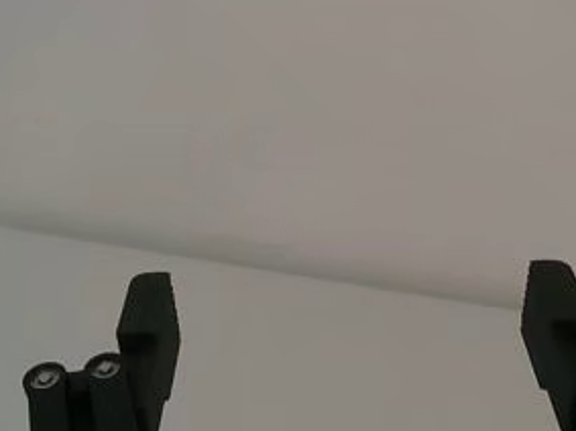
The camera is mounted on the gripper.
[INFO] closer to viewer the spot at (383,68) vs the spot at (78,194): spot at (383,68)
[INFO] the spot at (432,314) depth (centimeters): 36.4
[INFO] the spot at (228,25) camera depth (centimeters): 36.7
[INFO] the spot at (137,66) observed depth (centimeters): 39.0
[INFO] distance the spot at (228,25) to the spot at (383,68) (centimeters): 7.4
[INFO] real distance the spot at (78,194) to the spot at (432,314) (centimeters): 19.9
